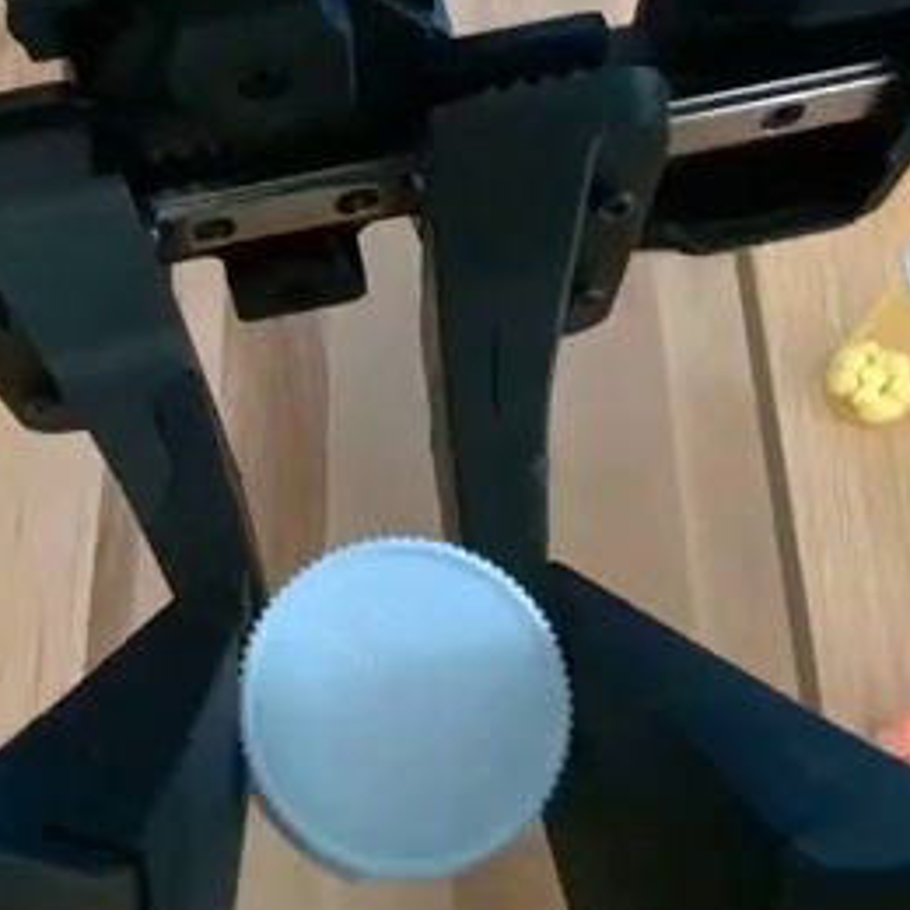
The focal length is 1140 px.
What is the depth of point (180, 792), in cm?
6.7
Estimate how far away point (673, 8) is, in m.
0.150
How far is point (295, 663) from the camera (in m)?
0.090
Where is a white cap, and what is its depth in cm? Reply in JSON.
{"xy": [411, 705], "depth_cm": 8.9}
